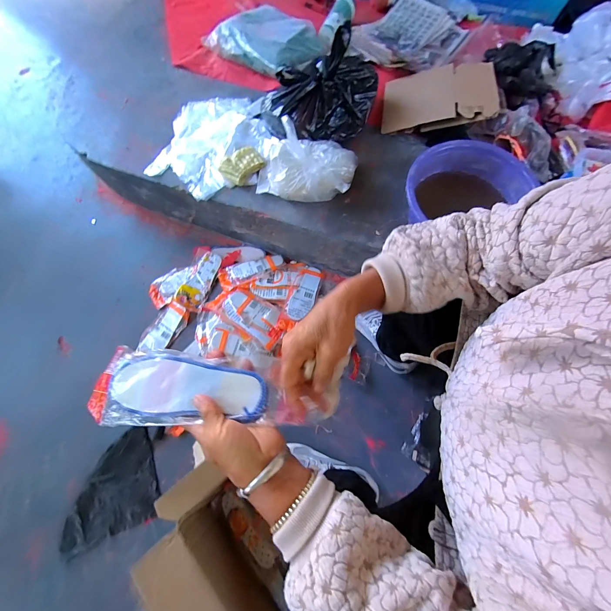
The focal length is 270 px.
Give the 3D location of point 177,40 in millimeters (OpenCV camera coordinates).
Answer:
(-437, -904, 933)

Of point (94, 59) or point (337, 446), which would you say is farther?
point (94, 59)

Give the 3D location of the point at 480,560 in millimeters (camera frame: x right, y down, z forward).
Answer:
(135, 197, 211)

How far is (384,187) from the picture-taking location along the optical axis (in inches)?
29.07

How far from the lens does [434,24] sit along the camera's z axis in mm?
912

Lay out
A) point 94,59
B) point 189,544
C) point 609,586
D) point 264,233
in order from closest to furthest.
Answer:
point 609,586
point 189,544
point 264,233
point 94,59

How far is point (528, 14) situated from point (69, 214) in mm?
1724

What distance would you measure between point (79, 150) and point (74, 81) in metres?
0.280

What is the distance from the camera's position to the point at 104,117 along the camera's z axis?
32.33 inches

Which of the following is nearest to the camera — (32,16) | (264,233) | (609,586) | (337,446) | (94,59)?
(609,586)

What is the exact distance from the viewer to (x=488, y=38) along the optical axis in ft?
3.017

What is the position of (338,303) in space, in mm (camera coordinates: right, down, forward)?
(33, -2, 277)

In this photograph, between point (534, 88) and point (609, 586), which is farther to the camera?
point (534, 88)

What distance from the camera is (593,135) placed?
2.402 ft

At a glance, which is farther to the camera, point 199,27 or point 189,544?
point 199,27

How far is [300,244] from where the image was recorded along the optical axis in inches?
30.22

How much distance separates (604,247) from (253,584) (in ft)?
2.347

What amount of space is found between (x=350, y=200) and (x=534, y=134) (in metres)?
0.522

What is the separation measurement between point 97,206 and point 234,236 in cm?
50.3

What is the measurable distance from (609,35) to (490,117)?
59.1 cm

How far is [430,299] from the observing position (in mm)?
296

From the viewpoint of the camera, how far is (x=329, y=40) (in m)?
0.867

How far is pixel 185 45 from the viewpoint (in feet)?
3.002
